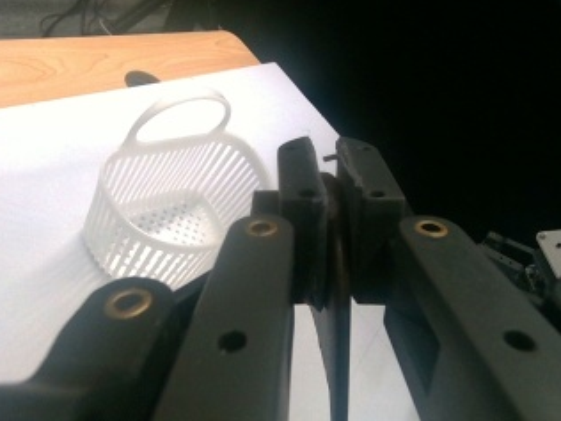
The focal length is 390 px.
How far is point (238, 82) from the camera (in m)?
0.551
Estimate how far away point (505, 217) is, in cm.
118.8
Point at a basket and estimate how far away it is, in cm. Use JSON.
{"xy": [180, 183], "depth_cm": 36.3}
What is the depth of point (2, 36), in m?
1.158
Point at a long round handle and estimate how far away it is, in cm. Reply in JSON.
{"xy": [192, 95], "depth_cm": 26.0}
